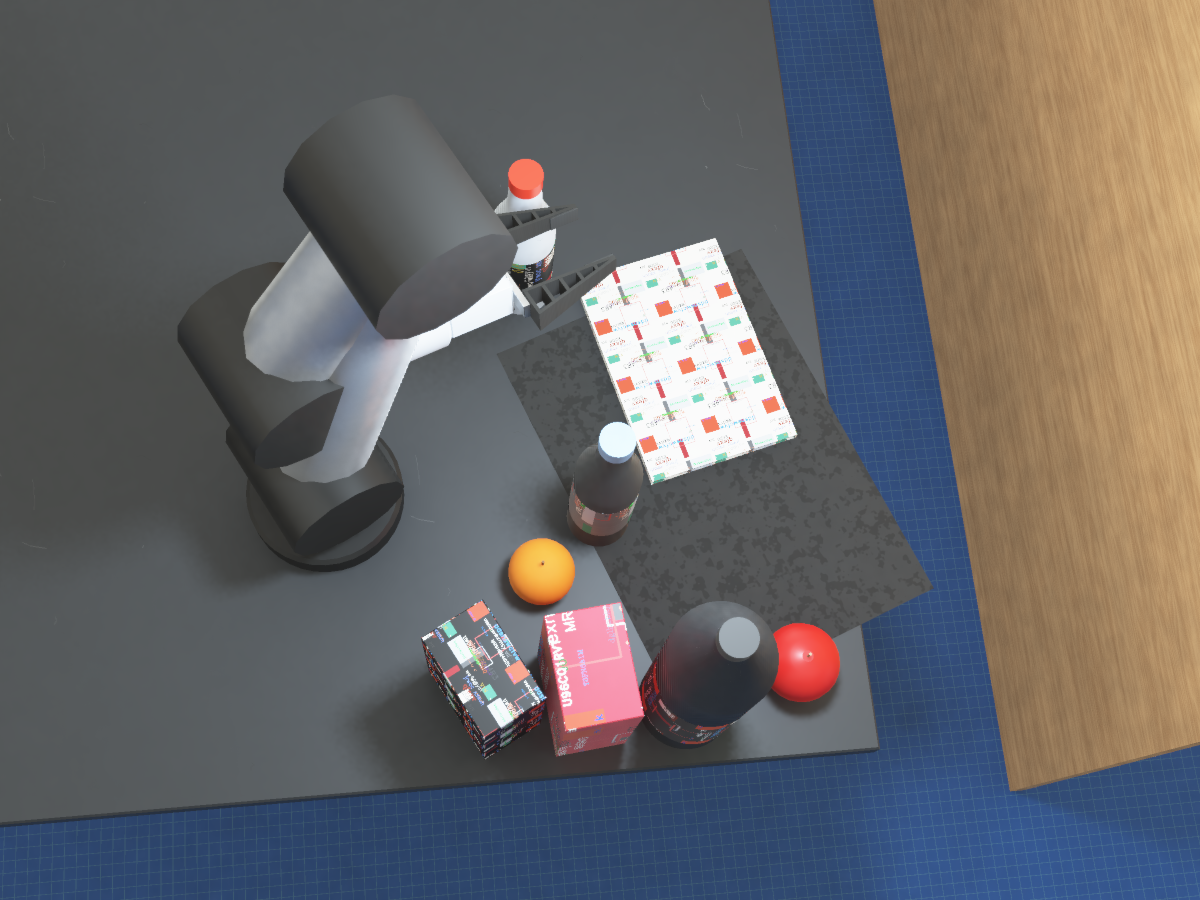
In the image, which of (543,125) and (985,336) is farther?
(985,336)

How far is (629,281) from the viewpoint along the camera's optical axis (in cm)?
146.1

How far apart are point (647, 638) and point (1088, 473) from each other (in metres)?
0.643

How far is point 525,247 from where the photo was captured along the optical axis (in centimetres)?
131.6

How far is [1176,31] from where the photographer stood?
1431 millimetres

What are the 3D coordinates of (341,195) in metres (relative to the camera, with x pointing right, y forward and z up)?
(-0.164, 0.923, 0.162)

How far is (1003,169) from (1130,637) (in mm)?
642

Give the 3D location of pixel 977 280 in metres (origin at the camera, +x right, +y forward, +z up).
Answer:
(0.523, 2.014, 0.235)

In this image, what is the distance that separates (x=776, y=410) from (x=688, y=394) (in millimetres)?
88

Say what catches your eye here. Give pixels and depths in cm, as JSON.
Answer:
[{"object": "box", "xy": [484, 679], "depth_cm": 117.7}]

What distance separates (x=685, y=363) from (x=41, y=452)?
2.043ft

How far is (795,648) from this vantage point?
1.301 metres

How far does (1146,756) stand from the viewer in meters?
1.608

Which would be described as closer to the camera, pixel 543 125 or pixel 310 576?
pixel 310 576

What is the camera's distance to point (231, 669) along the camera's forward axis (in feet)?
4.343

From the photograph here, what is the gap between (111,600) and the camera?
133.5 cm

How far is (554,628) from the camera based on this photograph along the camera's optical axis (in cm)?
117.4
